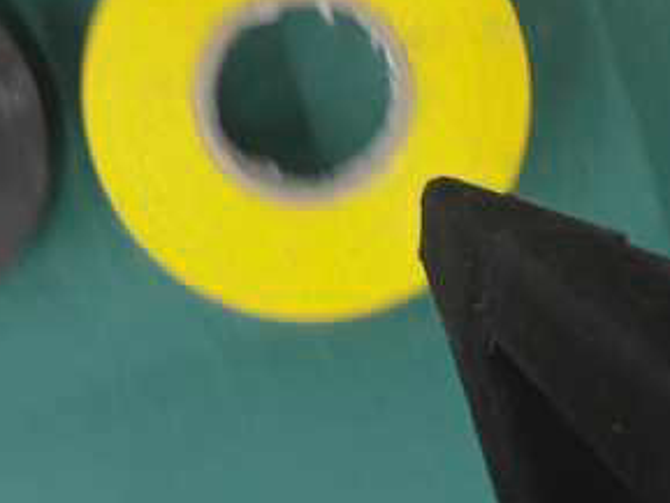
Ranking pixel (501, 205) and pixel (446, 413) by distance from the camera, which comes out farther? Pixel (446, 413)
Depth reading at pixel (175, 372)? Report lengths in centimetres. 27.8 cm
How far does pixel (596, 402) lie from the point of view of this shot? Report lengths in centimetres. 10.8 cm
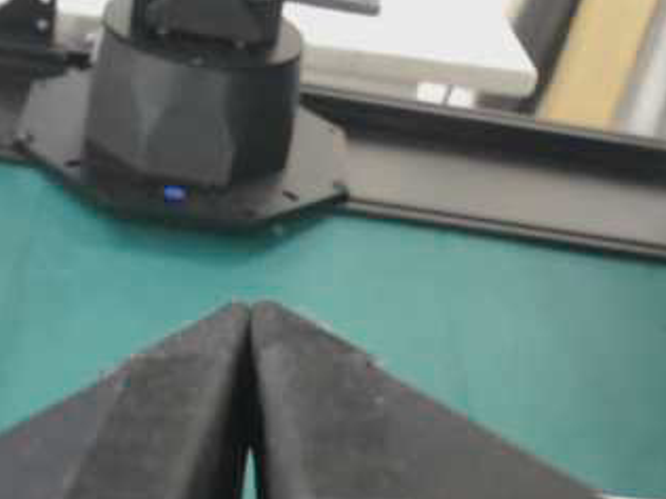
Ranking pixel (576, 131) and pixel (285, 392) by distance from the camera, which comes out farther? Pixel (576, 131)
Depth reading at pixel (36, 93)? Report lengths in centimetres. 85.7 cm
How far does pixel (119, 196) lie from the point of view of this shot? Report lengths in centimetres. 76.3 cm
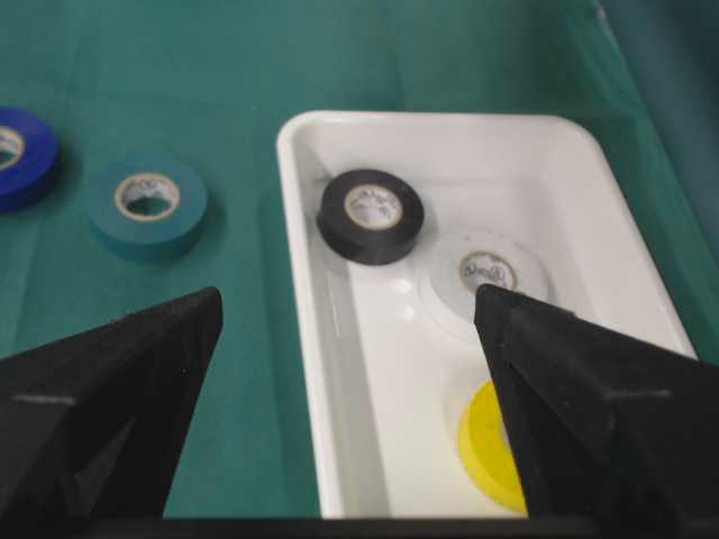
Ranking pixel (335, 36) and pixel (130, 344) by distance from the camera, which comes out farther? Pixel (335, 36)
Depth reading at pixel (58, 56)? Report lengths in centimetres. 51.6 cm
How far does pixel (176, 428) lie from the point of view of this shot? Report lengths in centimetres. 12.9 cm
